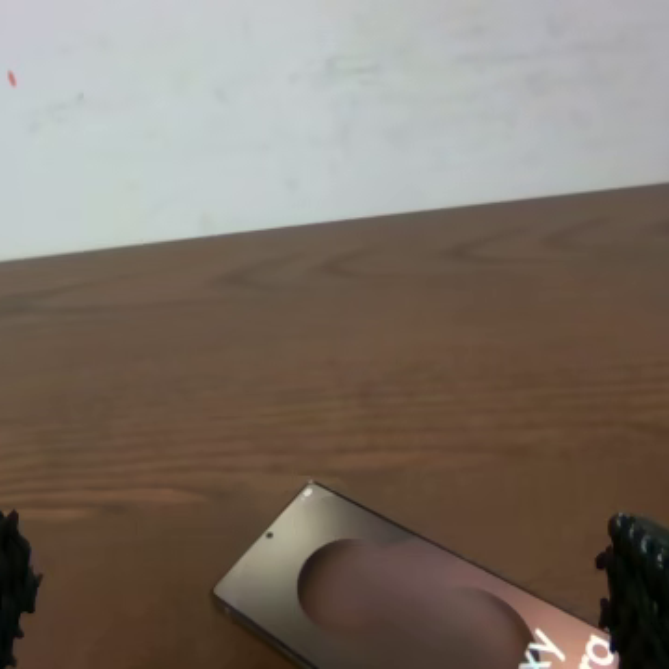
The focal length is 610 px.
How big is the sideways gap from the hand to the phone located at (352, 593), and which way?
0.4 in right
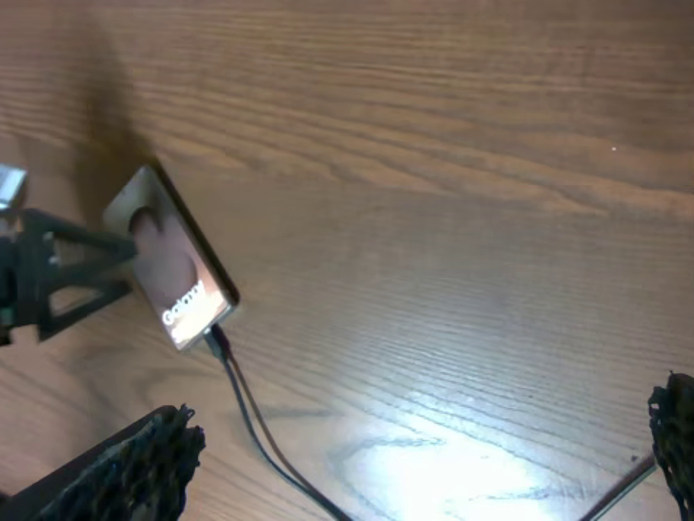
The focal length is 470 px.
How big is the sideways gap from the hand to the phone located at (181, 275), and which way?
7.9 in left
